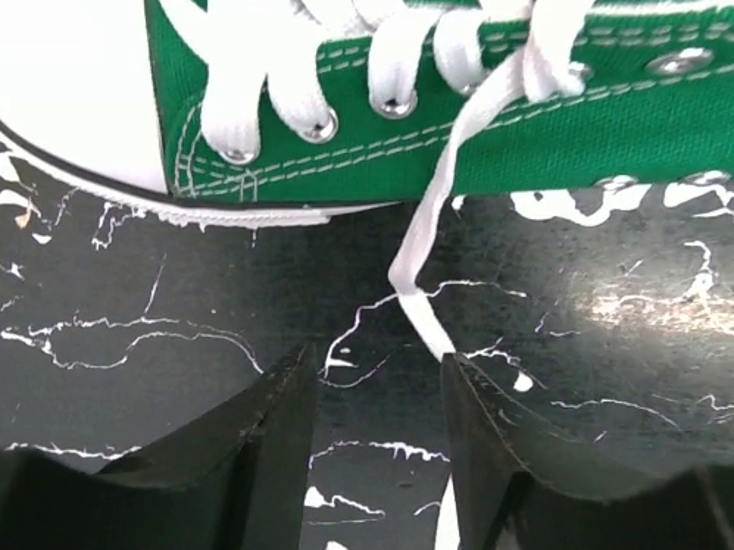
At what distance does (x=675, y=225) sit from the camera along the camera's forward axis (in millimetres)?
155

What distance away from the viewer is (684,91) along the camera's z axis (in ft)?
0.33

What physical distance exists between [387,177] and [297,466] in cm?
6.4

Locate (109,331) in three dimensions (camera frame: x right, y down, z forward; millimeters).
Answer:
(-86, 19, 194)

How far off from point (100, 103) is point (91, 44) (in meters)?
0.01

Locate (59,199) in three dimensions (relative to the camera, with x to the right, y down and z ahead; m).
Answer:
(-0.097, -0.024, 0.185)

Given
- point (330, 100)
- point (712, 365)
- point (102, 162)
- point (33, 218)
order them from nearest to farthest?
point (330, 100) < point (102, 162) < point (712, 365) < point (33, 218)

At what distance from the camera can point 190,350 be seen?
0.19 meters

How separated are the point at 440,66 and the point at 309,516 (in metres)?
0.16

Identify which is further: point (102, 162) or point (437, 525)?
point (437, 525)

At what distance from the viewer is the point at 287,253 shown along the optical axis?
176mm

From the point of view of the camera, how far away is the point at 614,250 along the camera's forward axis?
0.522ft

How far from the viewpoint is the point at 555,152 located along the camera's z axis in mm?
113

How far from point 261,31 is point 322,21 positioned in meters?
0.01

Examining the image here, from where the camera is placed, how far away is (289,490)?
104 mm

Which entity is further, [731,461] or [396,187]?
[731,461]

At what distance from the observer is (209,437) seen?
0.09 metres
